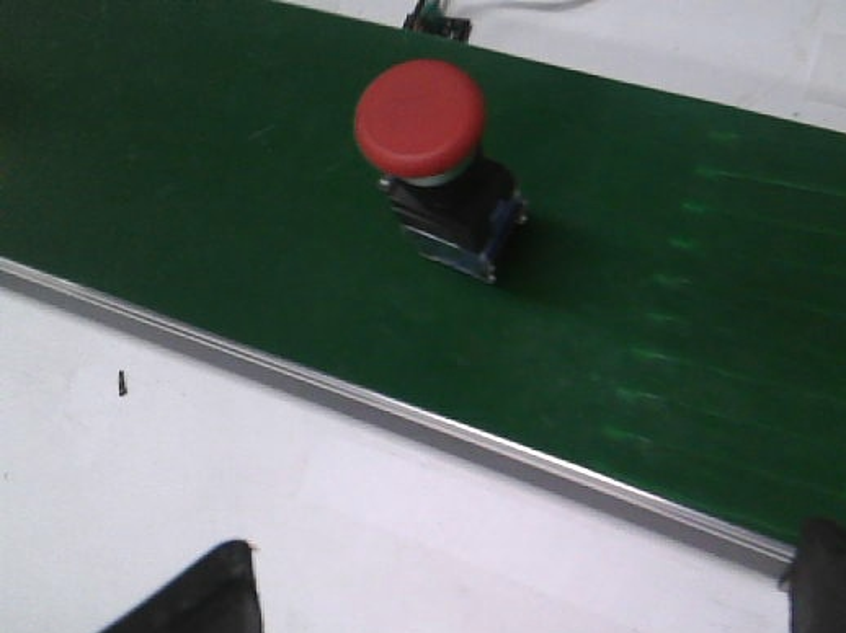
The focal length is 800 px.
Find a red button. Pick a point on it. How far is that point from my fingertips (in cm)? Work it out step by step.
Where the fingertips would meet: pixel (537, 593), depth: about 11.7 cm
Red button: pixel (422, 110), depth: about 21.8 cm
Ahead = object depth - fingertip depth = 21.8 - 11.7 = 10.1 cm
Right of the fingertips: about -2.9 cm
Down from the fingertips: about -10.3 cm
Straight-line distance = sqrt(ahead^2 + right^2 + down^2) = sqrt(10.1^2 + (-2.9)^2 + (-10.3)^2) = 14.7 cm
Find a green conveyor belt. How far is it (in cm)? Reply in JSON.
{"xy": [771, 322], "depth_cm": 27.1}
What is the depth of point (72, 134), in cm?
34.0
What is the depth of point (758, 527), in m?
0.249
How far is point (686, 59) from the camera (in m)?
0.392
